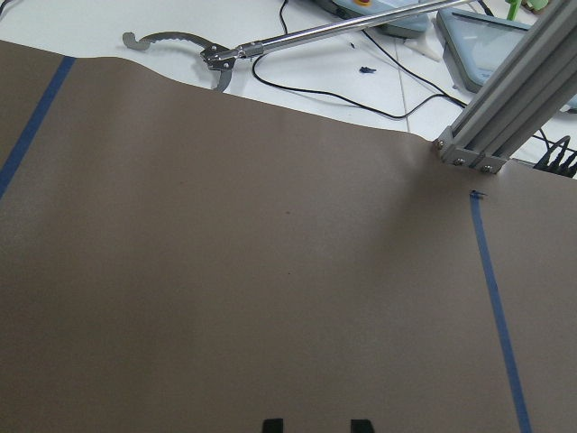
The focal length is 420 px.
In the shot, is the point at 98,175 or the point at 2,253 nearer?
the point at 2,253

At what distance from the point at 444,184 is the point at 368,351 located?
7.87 inches

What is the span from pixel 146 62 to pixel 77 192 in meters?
0.31

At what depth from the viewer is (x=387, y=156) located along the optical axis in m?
0.42

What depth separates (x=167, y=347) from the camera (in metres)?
0.27

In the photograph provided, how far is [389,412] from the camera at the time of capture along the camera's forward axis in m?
0.28

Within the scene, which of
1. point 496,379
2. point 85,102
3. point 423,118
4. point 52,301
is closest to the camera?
point 52,301

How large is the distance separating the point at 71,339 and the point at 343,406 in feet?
0.58

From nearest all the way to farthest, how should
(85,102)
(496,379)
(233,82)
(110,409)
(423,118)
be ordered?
(110,409) → (496,379) → (85,102) → (233,82) → (423,118)

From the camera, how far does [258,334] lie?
0.29 meters

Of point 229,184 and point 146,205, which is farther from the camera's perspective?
point 229,184

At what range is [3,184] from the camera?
298 mm

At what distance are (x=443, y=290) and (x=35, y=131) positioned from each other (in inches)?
13.89

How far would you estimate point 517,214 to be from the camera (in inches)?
16.70

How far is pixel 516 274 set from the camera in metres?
0.38

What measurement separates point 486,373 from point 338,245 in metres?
0.15

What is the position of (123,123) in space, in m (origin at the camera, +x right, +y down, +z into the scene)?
(-0.140, -0.081, 0.356)

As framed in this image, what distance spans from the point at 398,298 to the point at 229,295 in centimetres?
13.4

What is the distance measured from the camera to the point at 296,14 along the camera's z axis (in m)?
0.70

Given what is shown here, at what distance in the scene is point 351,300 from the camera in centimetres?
32.2

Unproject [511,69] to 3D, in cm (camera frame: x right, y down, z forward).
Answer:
(18.6, -12.5, 34.9)

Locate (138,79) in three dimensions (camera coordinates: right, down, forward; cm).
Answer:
(-13.8, -12.8, 38.5)

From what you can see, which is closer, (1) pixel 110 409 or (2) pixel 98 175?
(1) pixel 110 409
